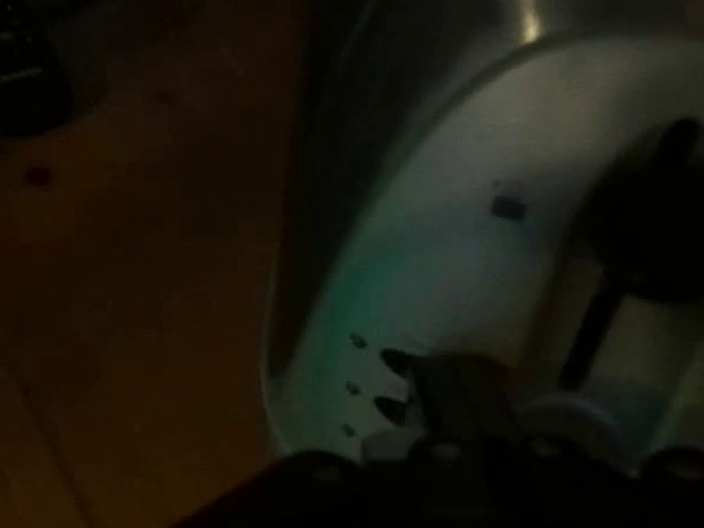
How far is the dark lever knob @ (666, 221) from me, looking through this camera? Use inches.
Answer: 5.8 in
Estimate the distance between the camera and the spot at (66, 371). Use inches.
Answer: 11.9 in
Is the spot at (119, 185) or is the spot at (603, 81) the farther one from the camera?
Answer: The spot at (119, 185)
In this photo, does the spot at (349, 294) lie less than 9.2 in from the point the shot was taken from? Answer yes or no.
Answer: Yes
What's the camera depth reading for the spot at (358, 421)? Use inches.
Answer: 7.7 in
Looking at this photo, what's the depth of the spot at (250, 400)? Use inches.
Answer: 11.7 in
